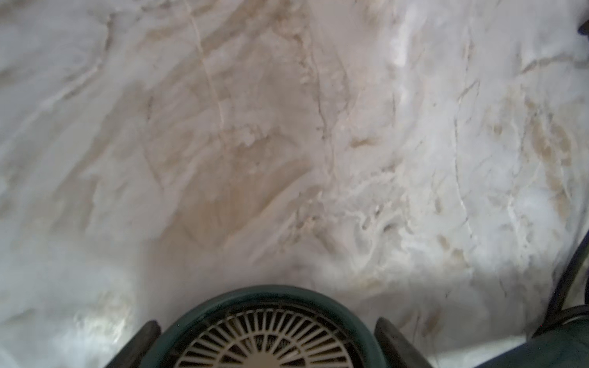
Depth to the spot at (517, 233), please. Give it in meters.
0.152 meters
The spot at (143, 113) from the spot at (90, 325), distance in meters?
0.073 meters
Estimate how far from the lens the spot at (90, 325) is. Give it in meters.
0.087 meters
The spot at (558, 92): how much farther than the spot at (18, 186) in meters?
0.072 meters
How far apart are the spot at (558, 92) and the spot at (517, 233) in real space, point to point in meters?
0.069 meters
How far back from the lens is the spot at (372, 155) in meters?
0.116 meters
Measure how far the spot at (18, 186) and the spot at (372, 155) are from each other. Give it in meters.
0.127 meters
